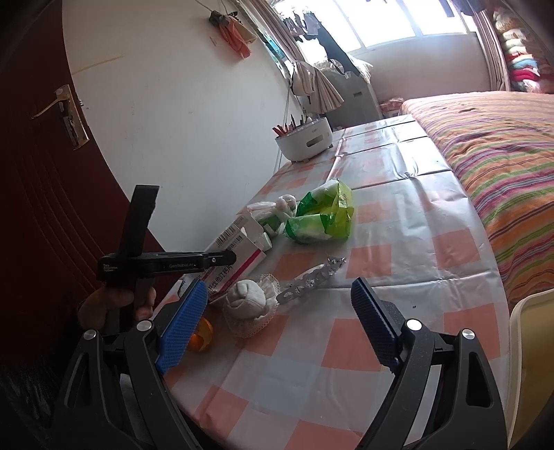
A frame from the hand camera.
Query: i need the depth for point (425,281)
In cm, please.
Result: 18 centimeters
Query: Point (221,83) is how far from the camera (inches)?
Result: 35 inches
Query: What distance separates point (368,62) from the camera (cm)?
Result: 176 centimeters
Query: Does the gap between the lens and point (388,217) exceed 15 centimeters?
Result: yep
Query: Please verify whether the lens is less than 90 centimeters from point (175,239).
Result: yep
